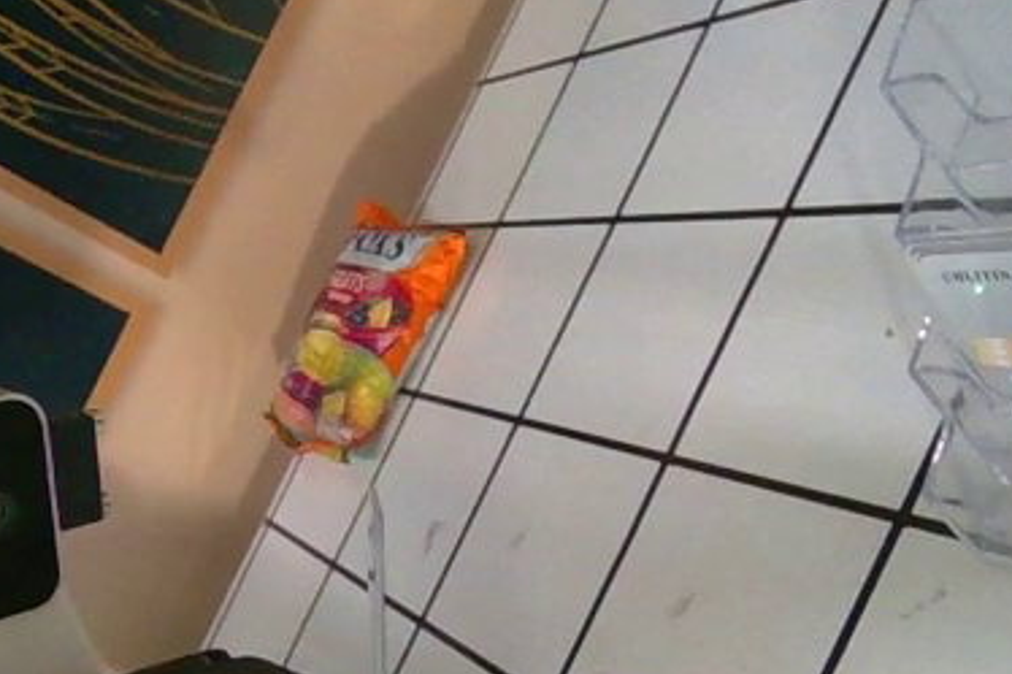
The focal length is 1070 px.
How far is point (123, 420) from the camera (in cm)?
69.5
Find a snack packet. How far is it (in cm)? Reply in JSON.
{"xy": [363, 337], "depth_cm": 57.5}
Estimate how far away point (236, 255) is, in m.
0.71
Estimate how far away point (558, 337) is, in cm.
48.0
